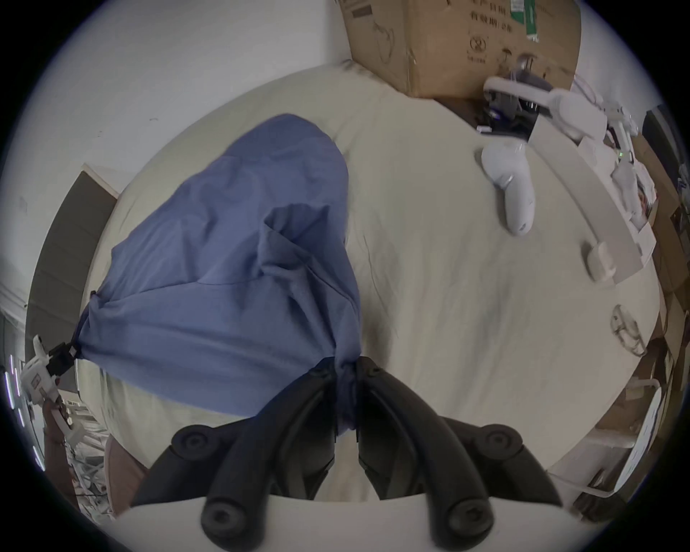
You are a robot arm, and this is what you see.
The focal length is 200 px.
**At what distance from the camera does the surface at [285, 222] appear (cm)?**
approximately 19.7 cm

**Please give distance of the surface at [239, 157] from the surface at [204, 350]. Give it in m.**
approximately 0.263 m

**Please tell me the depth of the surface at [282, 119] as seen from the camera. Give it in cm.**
approximately 24.6 cm

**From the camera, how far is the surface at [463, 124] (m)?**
approximately 0.233 m

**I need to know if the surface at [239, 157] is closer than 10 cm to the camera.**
no

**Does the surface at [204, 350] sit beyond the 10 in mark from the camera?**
no

